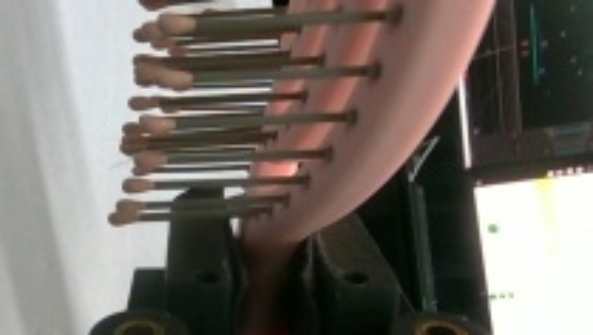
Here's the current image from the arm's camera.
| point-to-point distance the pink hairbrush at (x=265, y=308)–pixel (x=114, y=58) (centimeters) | 11.7 |
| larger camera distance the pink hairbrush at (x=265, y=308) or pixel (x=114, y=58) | pixel (x=114, y=58) |
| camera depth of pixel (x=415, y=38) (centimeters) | 7.3 |
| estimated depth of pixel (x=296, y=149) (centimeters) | 8.4 |
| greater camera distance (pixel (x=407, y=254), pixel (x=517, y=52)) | pixel (x=517, y=52) |
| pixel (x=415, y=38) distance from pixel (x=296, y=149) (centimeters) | 2.1 |
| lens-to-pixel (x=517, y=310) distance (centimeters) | 176.0 |
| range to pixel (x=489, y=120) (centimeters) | 180.8 |
